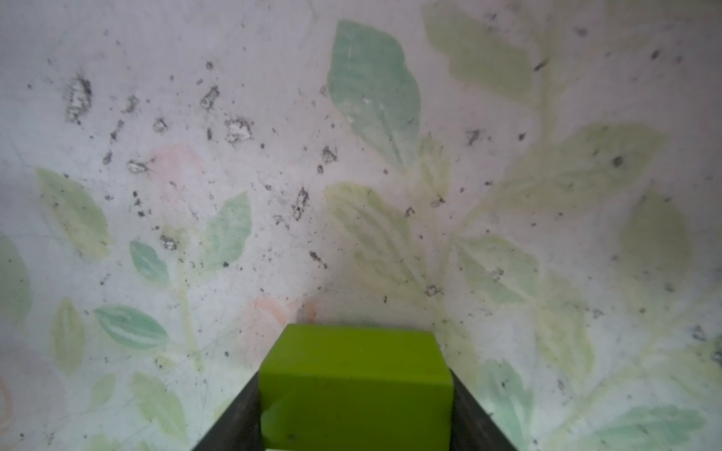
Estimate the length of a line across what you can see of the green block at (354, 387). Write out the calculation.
Real size: about 6.0 cm
Endpoints: (259, 387), (452, 387)
Size in pixels = 452 - 259 = 193 px
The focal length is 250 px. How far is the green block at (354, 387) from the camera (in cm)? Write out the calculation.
Distance from the camera = focal length * real size / size in pixels = 250 * 6.0 / 193 = 7.8 cm
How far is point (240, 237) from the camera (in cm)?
10.8
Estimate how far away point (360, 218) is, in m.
0.103
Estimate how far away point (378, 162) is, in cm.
9.9
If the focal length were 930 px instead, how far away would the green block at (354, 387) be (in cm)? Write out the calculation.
Distance from the camera = focal length * real size / size in pixels = 930 * 6.0 / 193 = 28.9 cm
